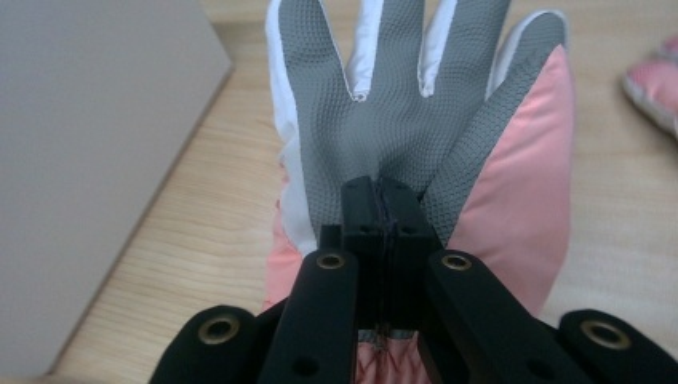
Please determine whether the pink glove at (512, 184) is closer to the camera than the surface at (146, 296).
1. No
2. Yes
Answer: 2. Yes
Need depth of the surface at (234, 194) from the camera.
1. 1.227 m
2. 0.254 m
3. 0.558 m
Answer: 2. 0.254 m
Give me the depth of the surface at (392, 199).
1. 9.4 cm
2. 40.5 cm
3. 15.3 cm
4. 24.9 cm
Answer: 1. 9.4 cm
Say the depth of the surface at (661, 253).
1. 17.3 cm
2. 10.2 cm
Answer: 1. 17.3 cm
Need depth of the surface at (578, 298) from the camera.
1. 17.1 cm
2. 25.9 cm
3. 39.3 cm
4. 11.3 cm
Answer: 1. 17.1 cm
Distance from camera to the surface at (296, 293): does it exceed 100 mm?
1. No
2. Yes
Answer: 1. No
